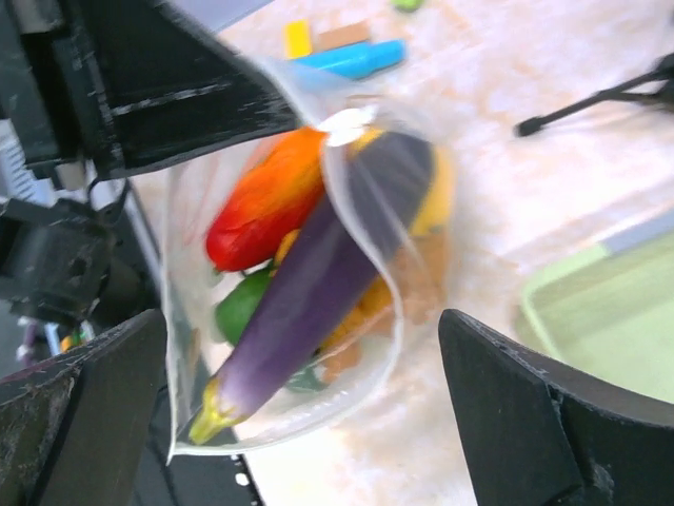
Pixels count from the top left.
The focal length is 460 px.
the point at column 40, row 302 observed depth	293 millimetres.
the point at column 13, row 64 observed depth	123 millimetres.
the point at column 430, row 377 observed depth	363 millimetres.
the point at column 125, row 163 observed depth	161 millimetres.
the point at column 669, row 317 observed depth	351 millimetres.
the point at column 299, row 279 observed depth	228 millimetres.
